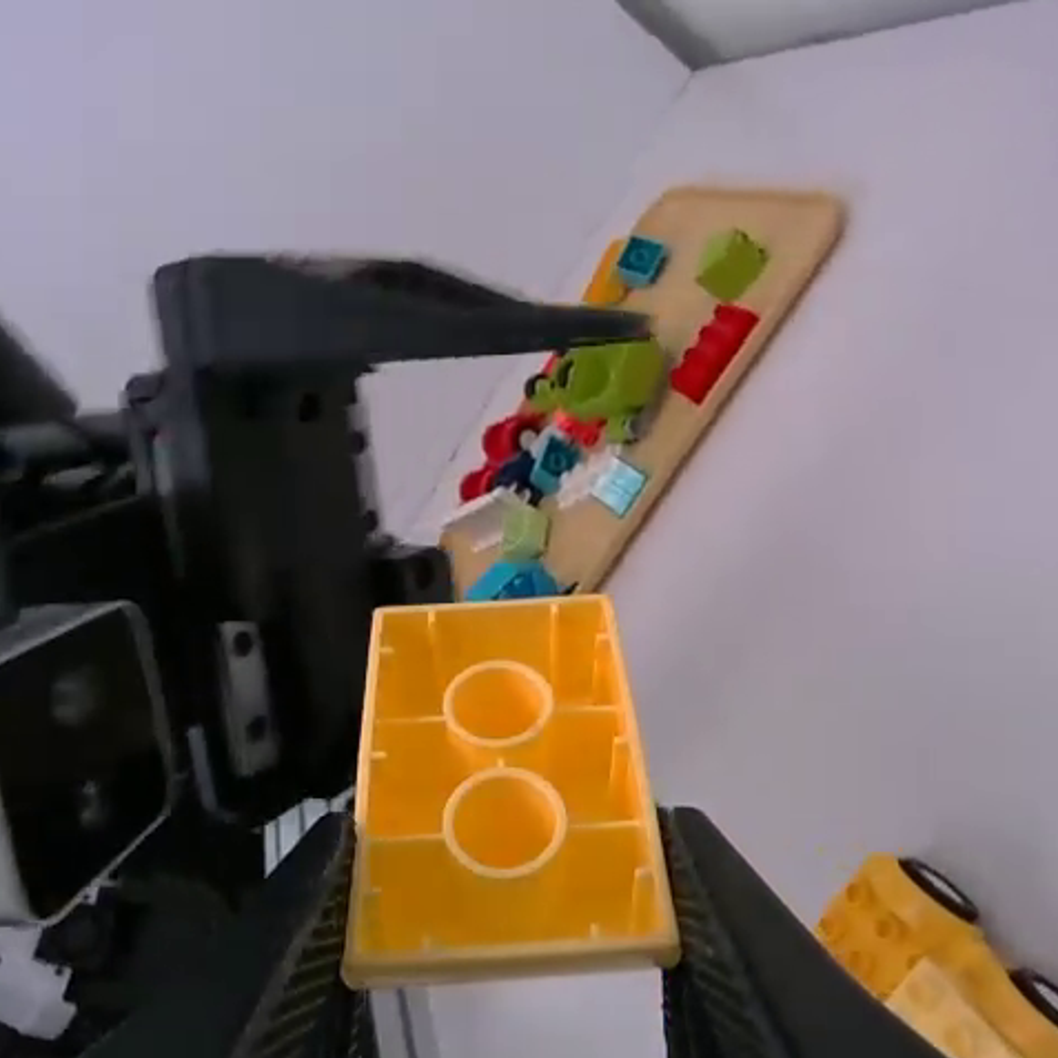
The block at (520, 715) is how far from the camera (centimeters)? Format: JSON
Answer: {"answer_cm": 10.9}
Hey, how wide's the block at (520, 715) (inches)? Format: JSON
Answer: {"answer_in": 1.2}
